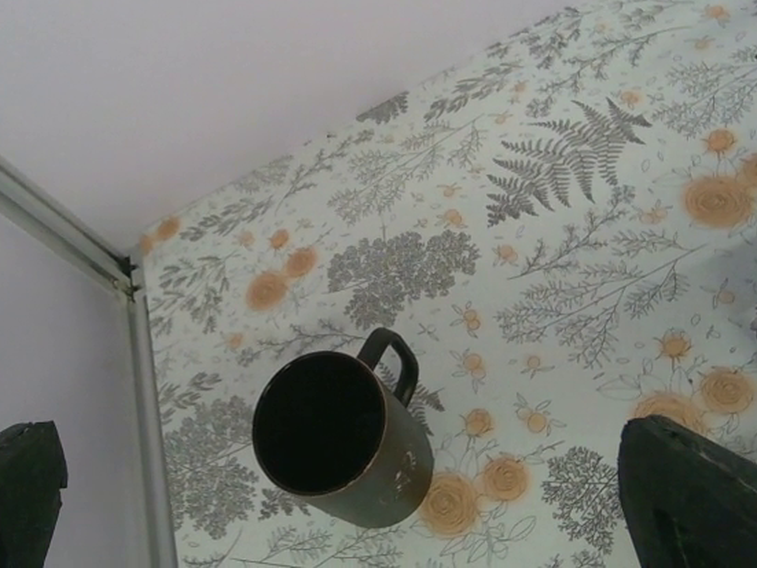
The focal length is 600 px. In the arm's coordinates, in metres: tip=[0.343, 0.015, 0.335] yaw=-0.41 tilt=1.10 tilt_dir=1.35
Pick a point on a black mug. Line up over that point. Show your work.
Black mug: at (341, 440)
Going straight down, the gripper lands: below the image
Gap right in the image ≈ -0.110 m
Gap up in the image ≈ 0.100 m
Image right, in the arm's axes = (cos(yaw), sin(yaw)) = (cos(-0.41), sin(-0.41)) = (0.917, -0.399)
Image up, in the arm's axes = (-sin(yaw), cos(yaw)) = (0.399, 0.917)
Move = gap right × image right + gap up × image up = -0.110 × (0.917, -0.399) + 0.100 × (0.399, 0.917) = (-0.061, 0.136) m
Goal = tip + move = (0.343, 0.015) + (-0.061, 0.136) = (0.282, 0.151) m
Distance to move = √((-0.061)² + 0.136²) = 0.149 m
Lined up to begin with (within 0.02 m)? 0.149 ≥ 0.02, so no
